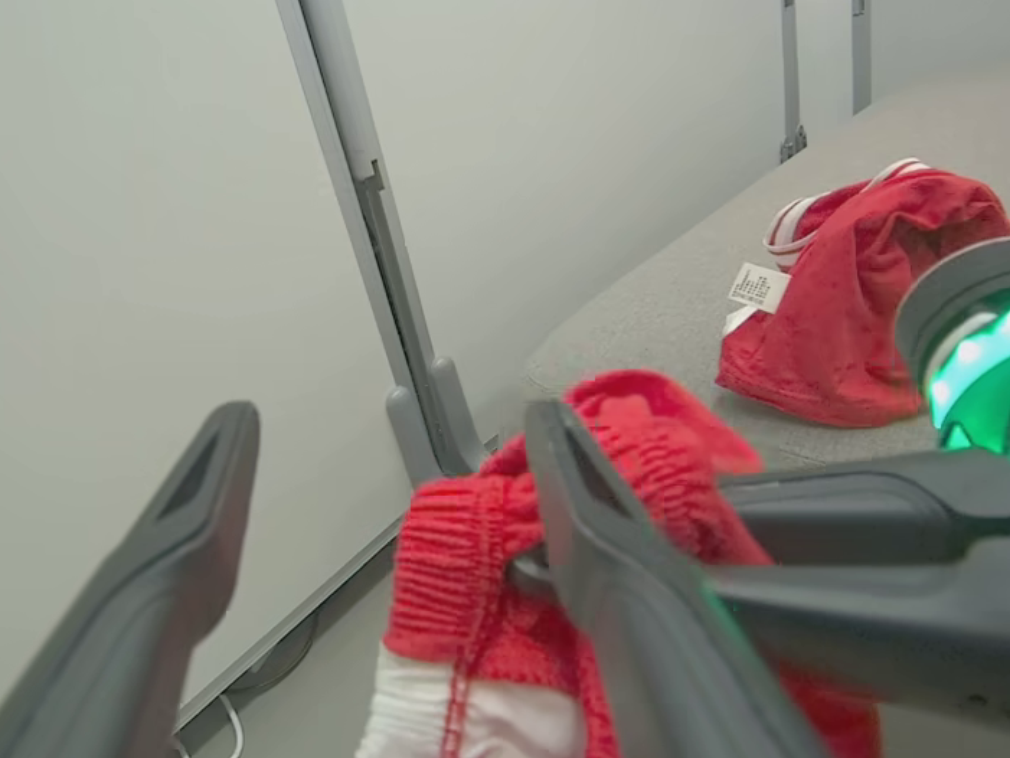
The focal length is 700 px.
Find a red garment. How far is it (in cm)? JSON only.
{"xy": [810, 358], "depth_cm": 41.4}
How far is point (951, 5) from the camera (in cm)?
114.6
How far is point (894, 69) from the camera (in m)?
1.273
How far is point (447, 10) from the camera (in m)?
0.800
